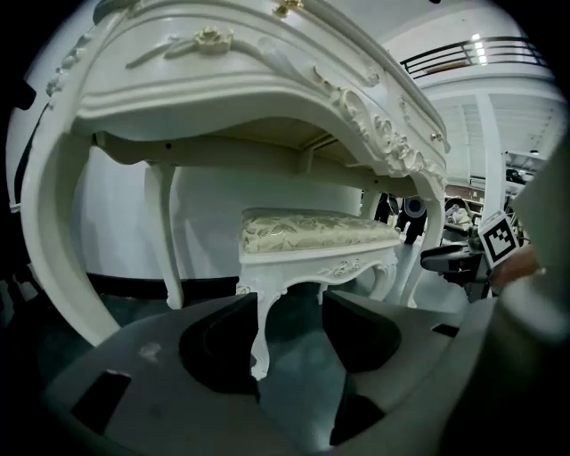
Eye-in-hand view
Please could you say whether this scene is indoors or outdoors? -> It is indoors, in a room with a railing visible high up on the right.
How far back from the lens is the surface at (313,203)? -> About 23.6 inches.
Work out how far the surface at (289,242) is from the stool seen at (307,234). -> About 1.1 inches.
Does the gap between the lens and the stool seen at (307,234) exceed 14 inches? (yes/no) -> No.
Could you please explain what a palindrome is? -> A palindrome is a word or phrase that reads the same forwards and backwards, such as "level".
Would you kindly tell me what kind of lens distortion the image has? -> Strong fisheye distortion with dark corners.
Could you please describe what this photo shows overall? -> A wide-angle view from low down shows an ornate white table with carved details and curved legs, with a matching stool that has a patterned cushion. Gripper jaws fill the bottom of the picture. On the right, part of a larger room can be seen, along with a black-and-white square marker.
